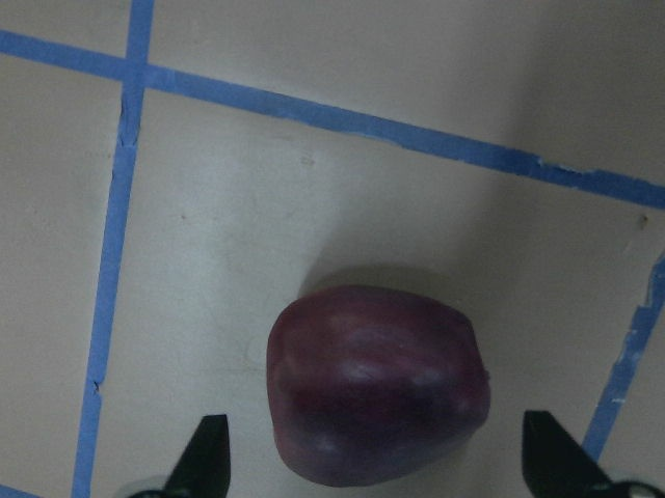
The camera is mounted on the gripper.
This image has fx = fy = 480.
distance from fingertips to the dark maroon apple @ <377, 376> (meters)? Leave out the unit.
0.017
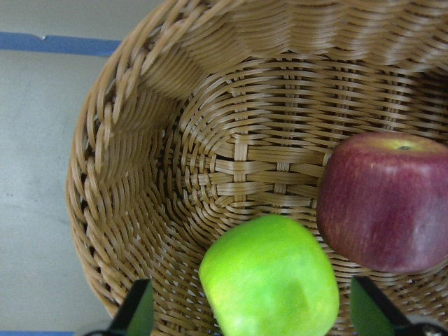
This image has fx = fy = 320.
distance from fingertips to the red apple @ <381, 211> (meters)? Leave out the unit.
0.078
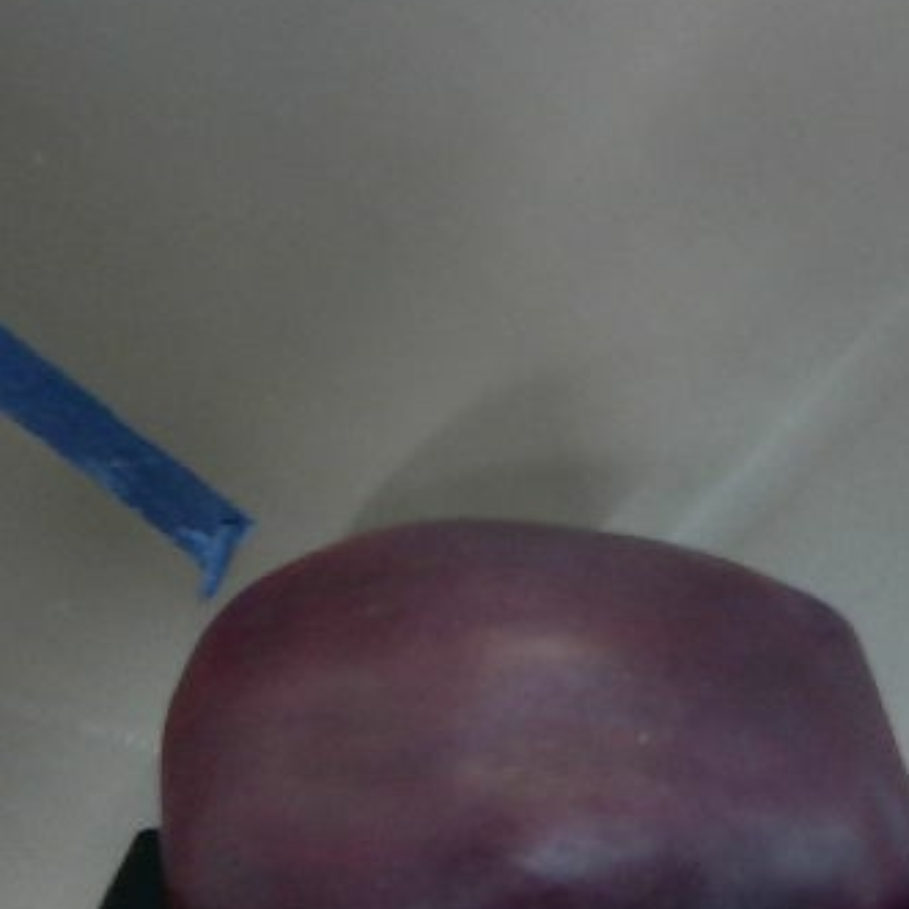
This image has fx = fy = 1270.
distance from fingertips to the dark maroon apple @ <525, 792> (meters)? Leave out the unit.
0.034
